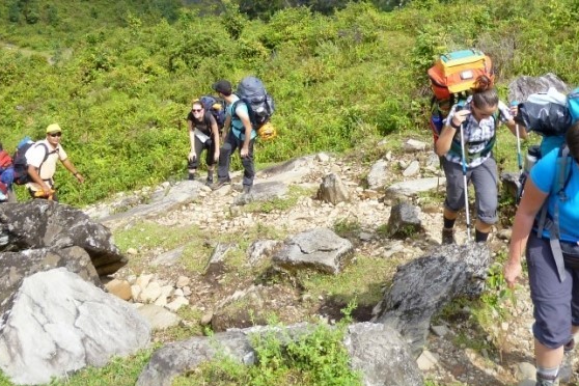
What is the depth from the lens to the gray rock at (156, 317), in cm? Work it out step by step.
Opposite edges: (139, 306), (176, 325)
Real span across the line of sight: about 37.1 cm
Apparent span = sqrt((176 - 139)^2 + (325 - 306)^2) = 42 px
Focal length: about 570 px
Depth = focal length * real span / apparent span = 570 * 37.1 / 42 = 503.5 cm
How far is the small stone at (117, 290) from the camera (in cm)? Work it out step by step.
Opposite edges: (105, 284), (132, 297)
Real span across the line of sight: about 30.3 cm
Apparent span = sqrt((132 - 105)^2 + (297 - 284)^2) = 30 px
Depth = focal length * real span / apparent span = 570 * 30.3 / 30 = 575.7 cm
